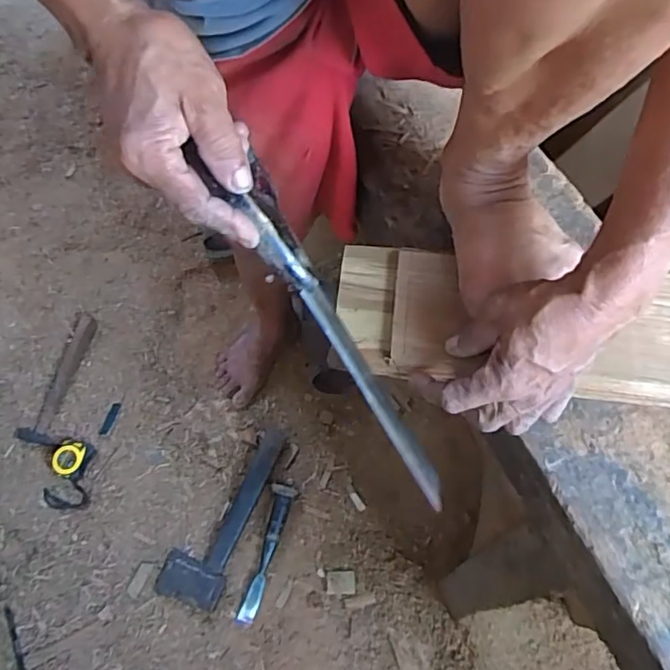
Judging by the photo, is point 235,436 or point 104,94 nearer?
point 104,94

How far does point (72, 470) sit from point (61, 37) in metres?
1.404

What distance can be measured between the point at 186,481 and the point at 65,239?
26.12 inches

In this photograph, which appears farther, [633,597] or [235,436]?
[235,436]

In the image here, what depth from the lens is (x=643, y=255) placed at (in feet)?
1.135

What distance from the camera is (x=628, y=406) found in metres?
0.468

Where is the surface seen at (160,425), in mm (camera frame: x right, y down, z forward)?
(-346, 178, 1103)

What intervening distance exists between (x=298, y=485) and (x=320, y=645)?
0.883 feet

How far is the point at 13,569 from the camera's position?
0.969m

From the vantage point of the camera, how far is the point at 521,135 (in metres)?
0.377

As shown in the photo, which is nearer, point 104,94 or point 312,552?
point 104,94

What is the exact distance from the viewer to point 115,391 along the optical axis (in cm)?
112.8

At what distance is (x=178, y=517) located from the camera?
3.341 ft

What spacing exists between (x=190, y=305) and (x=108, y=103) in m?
0.939

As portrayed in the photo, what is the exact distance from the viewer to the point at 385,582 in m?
0.967

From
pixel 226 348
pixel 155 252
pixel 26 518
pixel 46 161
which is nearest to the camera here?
pixel 26 518

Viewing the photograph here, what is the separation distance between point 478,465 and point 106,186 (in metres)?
1.108

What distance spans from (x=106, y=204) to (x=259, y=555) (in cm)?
91.9

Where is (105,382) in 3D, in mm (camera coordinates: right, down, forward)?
(-471, 98, 1137)

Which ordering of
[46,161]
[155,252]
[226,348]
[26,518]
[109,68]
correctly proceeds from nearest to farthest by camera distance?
[109,68] → [26,518] → [226,348] → [155,252] → [46,161]

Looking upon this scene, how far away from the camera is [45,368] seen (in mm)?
1141

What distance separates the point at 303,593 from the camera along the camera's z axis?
38.41 inches

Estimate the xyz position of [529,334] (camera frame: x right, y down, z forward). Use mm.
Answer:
(128, -1, 377)
